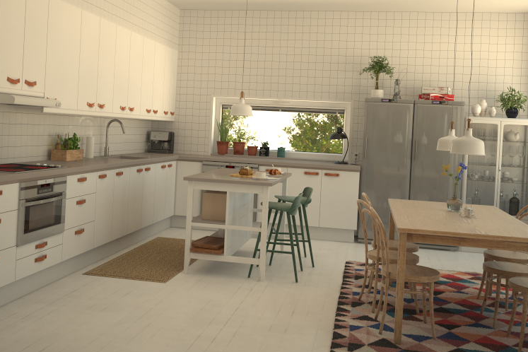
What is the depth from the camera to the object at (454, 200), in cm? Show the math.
Opposite edges: (460, 162), (456, 211)
Real size parallel to the image plane ≈ 38.2 cm
Apparent size = √((460 - 456)² + (211 - 162)²) = 49 px
Focal length ≈ 630 px
Depth = focal length × real size / apparent size = 630 × 38.2 / 49 = 491.1 cm
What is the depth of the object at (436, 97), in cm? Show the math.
Opposite edges: (418, 96), (453, 98)
Real size parallel to the image plane ≈ 42.4 cm
Apparent size = √((453 - 418)² + (98 - 96)²) = 35 px
Depth = focal length × real size / apparent size = 630 × 42.4 / 35 = 763.2 cm
